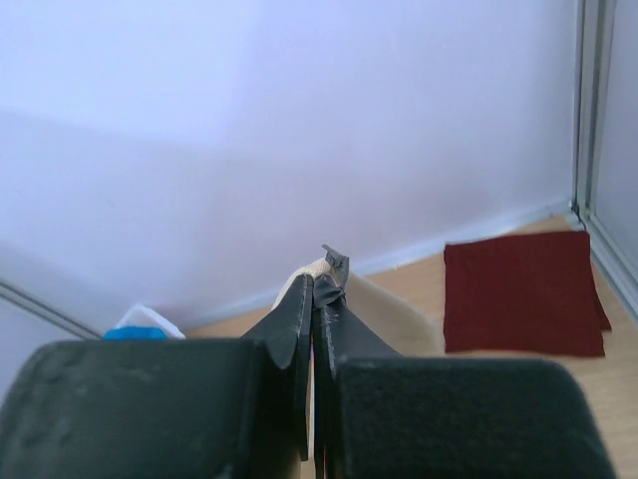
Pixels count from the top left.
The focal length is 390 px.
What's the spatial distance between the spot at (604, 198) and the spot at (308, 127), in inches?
20.8 in.
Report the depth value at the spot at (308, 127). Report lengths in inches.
24.6 in.
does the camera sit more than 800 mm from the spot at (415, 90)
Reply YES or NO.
NO.
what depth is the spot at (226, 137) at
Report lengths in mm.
630 mm.
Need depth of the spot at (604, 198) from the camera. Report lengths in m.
0.672 m.
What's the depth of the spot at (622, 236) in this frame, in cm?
65.1 cm.
